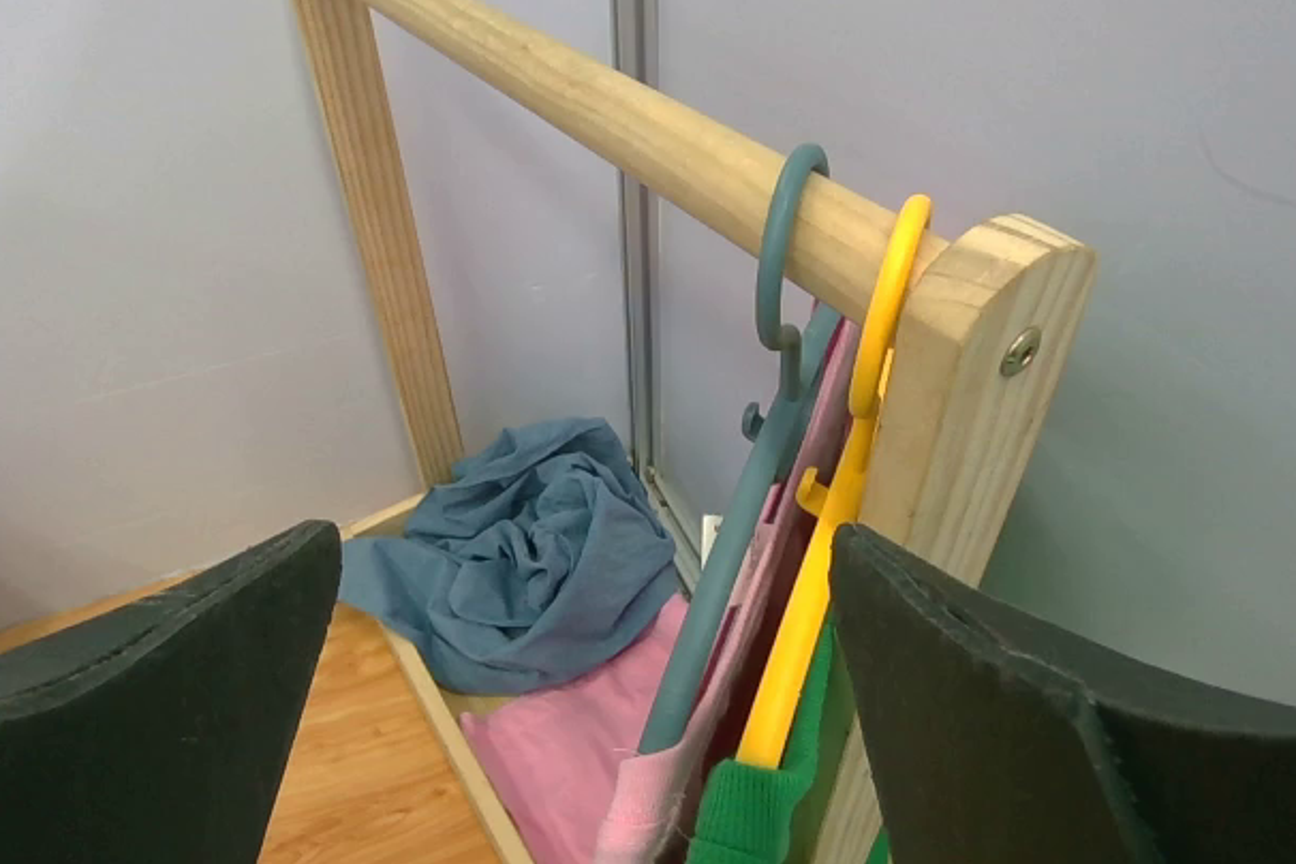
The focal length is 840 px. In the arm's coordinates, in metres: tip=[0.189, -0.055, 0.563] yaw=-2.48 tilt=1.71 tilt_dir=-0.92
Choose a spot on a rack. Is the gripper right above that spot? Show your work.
Rack: pixel (999, 291)
Where the gripper would land: (610, 821)
Gap right in the picture ≈ 0.085 m
Gap up in the picture ≈ 0.044 m
Picture right, in the arm's axes = (cos(yaw), sin(yaw)) = (cos(-2.48), sin(-2.48)) = (-0.789, -0.614)
Picture up, in the arm's axes = (-sin(yaw), cos(yaw)) = (0.614, -0.789)
Move = gap right × picture right + gap up × picture up = 0.085 × (-0.789, -0.614) + 0.044 × (0.614, -0.789) = (-0.040, -0.087) m
Goal = tip + move = (0.189, -0.055) + (-0.040, -0.087) = (0.149, -0.142) m
Distance to move = √((-0.040)² + (-0.087)²) = 0.096 m
Lined up (within 0.02 m)? 0.096 ≥ 0.02, so no
